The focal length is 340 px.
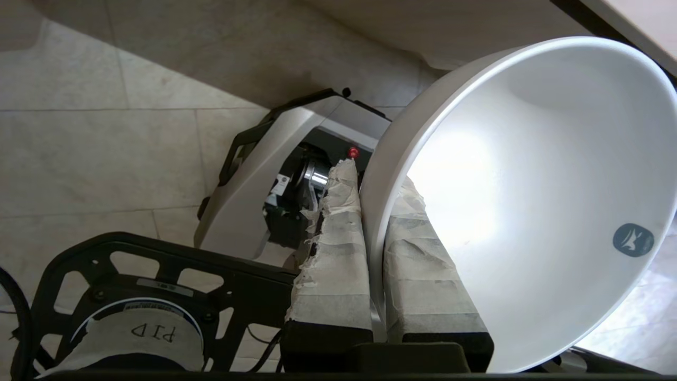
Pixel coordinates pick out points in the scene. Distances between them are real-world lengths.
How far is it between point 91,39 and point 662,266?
281.1cm

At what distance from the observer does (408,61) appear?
3.583 feet

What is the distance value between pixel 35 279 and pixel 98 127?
597 millimetres

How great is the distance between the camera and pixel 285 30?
989 mm

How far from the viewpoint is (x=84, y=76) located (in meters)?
0.941

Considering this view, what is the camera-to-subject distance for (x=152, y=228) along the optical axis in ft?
3.816

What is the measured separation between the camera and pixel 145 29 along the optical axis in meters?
0.922

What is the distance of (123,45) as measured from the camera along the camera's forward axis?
92.8 centimetres

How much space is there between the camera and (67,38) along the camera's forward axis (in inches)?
35.31

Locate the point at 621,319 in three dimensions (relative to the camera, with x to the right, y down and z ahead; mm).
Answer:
(1684, 740, 2011)

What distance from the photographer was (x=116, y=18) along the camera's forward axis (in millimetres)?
899

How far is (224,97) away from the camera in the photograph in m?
1.035

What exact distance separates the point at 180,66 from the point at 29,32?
354 millimetres

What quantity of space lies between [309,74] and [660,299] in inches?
97.03

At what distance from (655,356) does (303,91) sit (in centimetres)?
290.9

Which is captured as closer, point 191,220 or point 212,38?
point 212,38

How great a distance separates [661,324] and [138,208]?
2.983 metres

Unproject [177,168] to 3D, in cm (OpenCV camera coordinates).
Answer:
(-51.3, -8.6, 109.7)

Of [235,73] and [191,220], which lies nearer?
[235,73]

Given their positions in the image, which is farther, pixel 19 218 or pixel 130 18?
pixel 19 218

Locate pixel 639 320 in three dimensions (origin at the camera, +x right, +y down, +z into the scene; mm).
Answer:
(1837, 762, 2063)
